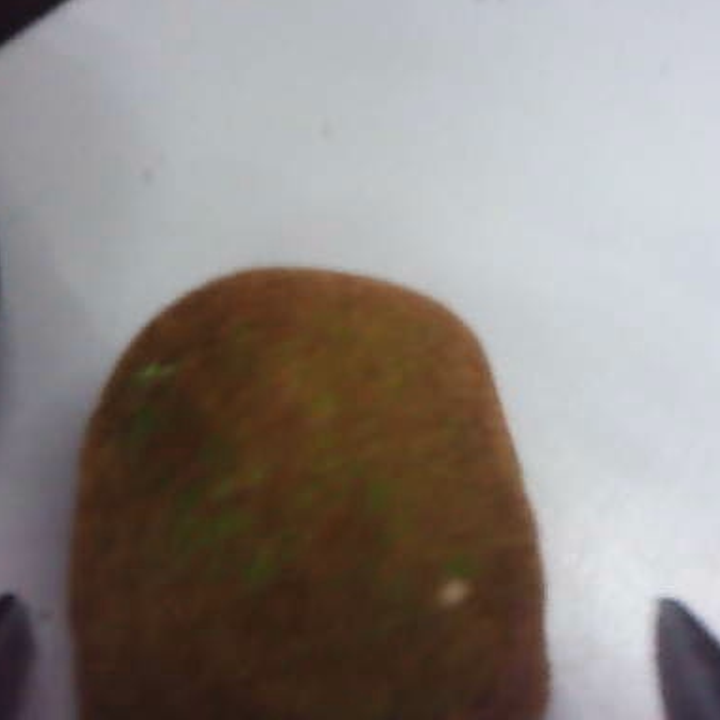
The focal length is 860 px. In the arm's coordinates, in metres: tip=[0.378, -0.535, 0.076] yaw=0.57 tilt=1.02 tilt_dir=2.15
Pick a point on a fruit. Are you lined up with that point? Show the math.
Fruit: pixel (308, 496)
Spot straight below the gripper: (334, 612)
Offset right in the image ≈ -0.001 m
Offset up in the image ≈ 0.009 m
Image right, in the arm's axes = (cos(yaw), sin(yaw)) = (cos(0.57), sin(0.57)) = (0.842, 0.540)
Image up, in the arm's axes = (-sin(yaw), cos(yaw)) = (-0.540, 0.842)
Move = offset right × image right + offset up × image up = -0.001 × (0.842, 0.540) + 0.009 × (-0.540, 0.842) = (-0.006, 0.007) m
Target = tip + move = (0.378, -0.535) + (-0.006, 0.007) = (0.372, -0.528) m
Length of the move = √((-0.006)² + 0.007²) = 0.009 m
Lined up (within 0.02 m)? 0.009 < 0.02, so yes
